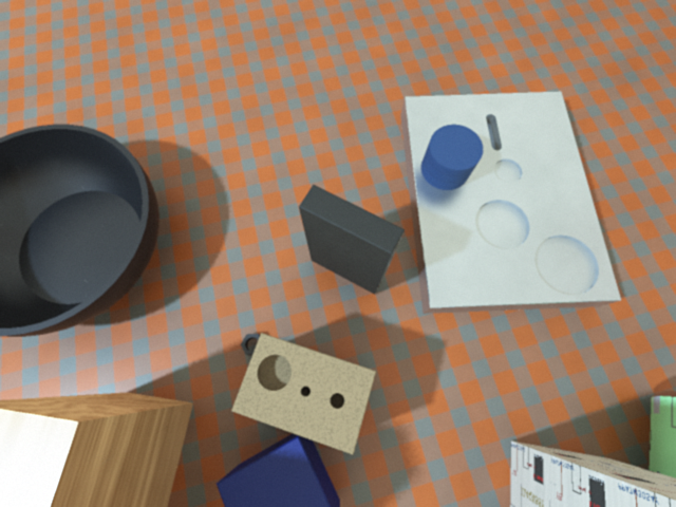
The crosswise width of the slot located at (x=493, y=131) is 9 millimeters.
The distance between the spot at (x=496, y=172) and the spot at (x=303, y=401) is 252 millimeters.
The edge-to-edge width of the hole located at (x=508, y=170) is 24 millimeters.
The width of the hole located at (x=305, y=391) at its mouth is 6 millimeters.
